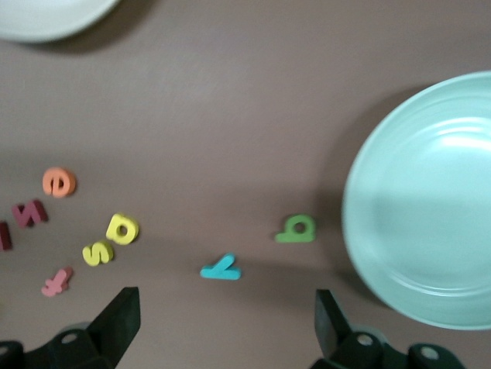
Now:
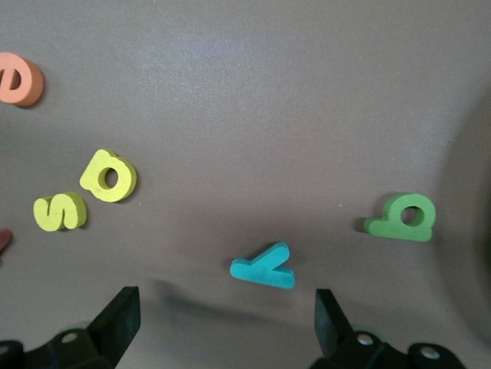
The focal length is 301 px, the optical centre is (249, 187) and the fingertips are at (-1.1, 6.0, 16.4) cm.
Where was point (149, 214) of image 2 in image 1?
[149, 247]
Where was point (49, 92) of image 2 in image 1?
[80, 186]
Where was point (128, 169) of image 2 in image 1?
[132, 223]
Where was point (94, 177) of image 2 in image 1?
[114, 230]
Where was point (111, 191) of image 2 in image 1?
[125, 237]
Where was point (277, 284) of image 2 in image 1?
[229, 277]
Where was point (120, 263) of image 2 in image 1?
[137, 279]
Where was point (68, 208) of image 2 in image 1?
[102, 251]
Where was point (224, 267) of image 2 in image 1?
[197, 272]
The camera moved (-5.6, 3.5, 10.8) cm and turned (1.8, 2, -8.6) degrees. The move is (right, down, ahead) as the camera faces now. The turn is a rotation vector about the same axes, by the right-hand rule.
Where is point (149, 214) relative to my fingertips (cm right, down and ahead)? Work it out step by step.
In image 1: (149, 247)
Lens distortion: small
Corrected for the turn = (149, 247) rotated by (-1.8, -2, 8.6) degrees = (128, 241)
Shift in y = 241 - 214 = 27 px
Pixels from centre = 241 - 187 = 54 px
Depth = (focal length × move down - pixels from centre × move ahead) / shift = (301 × 3.5 - 54 × 10.8) / 27 = (1053.5 - 583.2) / 27 = 470.3 / 27 = 17.4 cm
Right of the camera = (x - centre x) × depth / focal length = (149 - 249) × 17.4 / 301 = -5.8 cm
Down from the camera = (y - centre y) × depth / focal length = (214 - 187) × 17.4 / 301 = 1.6 cm
Offset = (right, down, depth) - fingertips = (-5.8, 1.6, 17.4) - (-1.1, 6.0, 16.4) = (-4.7, -4.4, 1.0) cm
Between the fingers? no
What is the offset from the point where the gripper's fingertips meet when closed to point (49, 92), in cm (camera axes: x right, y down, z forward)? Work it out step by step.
In image 1: (80, 186)
Lens distortion: small
Corrected for the turn = (80, 186) rotated by (-1.8, -2, 8.6) degrees = (67, 169)
Shift in y = 169 - 92 = 77 px
Pixels from centre = 169 - 187 = -18 px
Depth = (focal length × move down - pixels from centre × move ahead) / shift = (301 × 3.5 - (-18) × 10.8) / 77 = (1053.5 - (-194.4)) / 77 = 1247.9 / 77 = 16.2 cm
Right of the camera ≈ -11.0 cm
Down from the camera ≈ -5.1 cm
Offset = (right, down, depth) - fingertips = (-11.0, -5.1, 16.2) - (-1.1, 6.0, 16.4) = (-9.9, -11.1, -0.2) cm
Between the fingers? no
